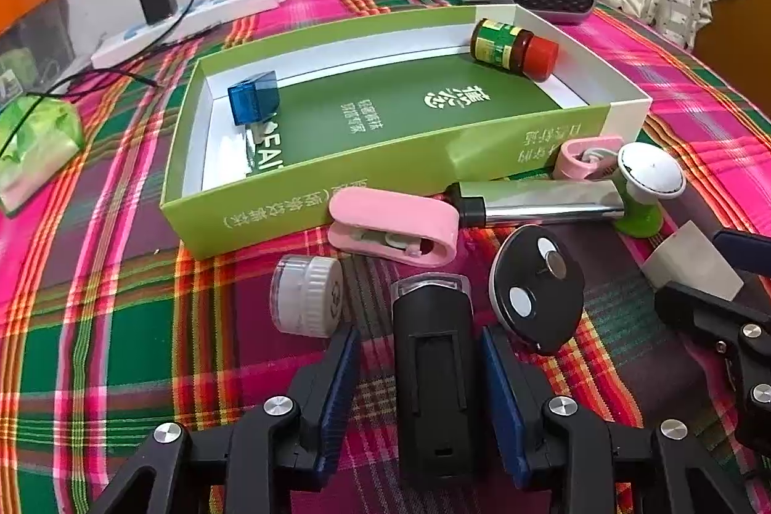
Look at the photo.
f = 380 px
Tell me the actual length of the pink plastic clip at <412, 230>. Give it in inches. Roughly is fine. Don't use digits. two inches
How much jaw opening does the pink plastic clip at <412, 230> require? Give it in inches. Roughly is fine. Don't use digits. one inch
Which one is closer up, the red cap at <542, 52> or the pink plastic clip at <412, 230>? the pink plastic clip
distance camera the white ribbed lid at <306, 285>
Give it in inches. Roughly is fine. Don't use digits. four inches
